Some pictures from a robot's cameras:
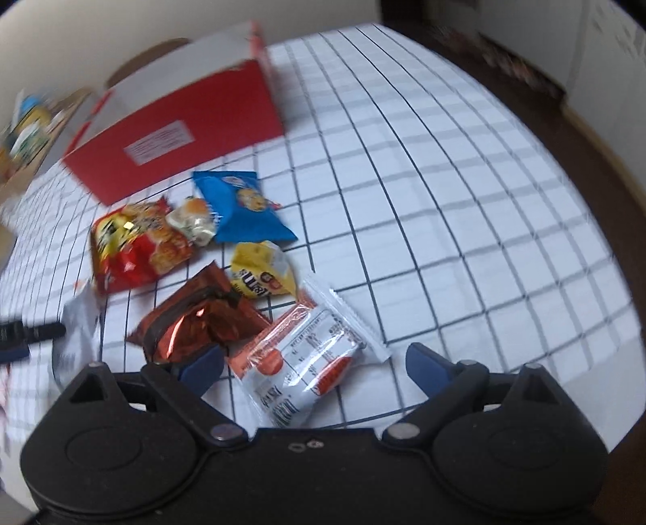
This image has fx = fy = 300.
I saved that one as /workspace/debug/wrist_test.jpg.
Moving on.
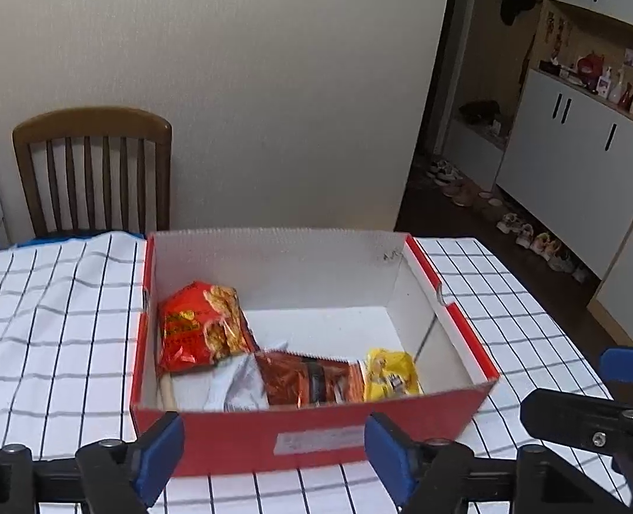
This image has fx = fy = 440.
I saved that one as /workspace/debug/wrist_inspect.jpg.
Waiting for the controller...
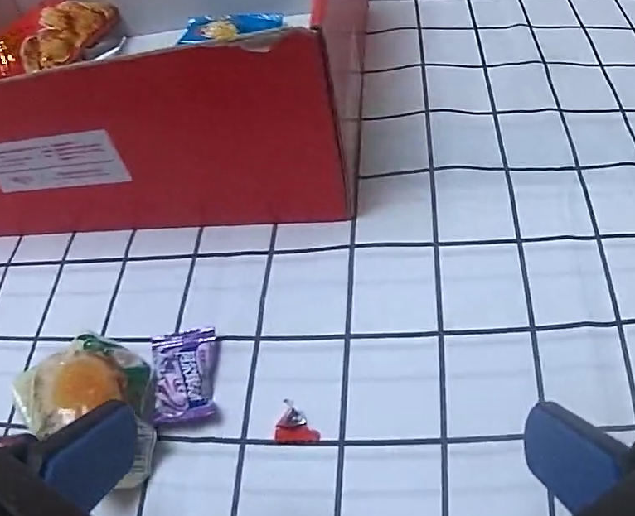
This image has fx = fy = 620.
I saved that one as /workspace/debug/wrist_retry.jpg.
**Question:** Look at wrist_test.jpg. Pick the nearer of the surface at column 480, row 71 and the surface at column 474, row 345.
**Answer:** The surface at column 474, row 345

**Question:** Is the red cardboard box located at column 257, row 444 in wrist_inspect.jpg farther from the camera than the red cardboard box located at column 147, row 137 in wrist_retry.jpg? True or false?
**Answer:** True

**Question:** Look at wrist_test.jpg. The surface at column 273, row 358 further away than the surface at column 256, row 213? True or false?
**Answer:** False

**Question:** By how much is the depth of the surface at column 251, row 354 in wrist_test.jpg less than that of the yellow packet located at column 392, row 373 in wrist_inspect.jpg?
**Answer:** 0.196 metres

